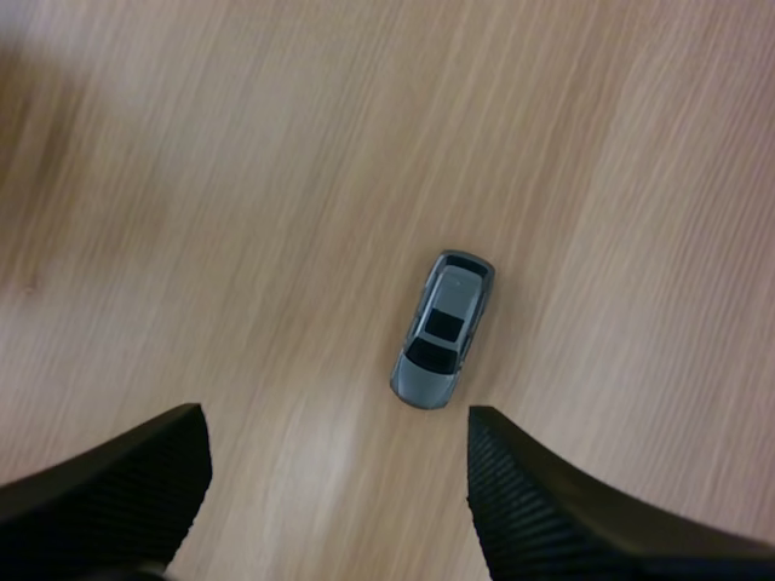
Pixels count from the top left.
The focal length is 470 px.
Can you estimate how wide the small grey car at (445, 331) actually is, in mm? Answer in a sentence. I'd say 25 millimeters.
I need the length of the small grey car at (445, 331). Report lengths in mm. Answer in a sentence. It comes to about 69 millimeters.
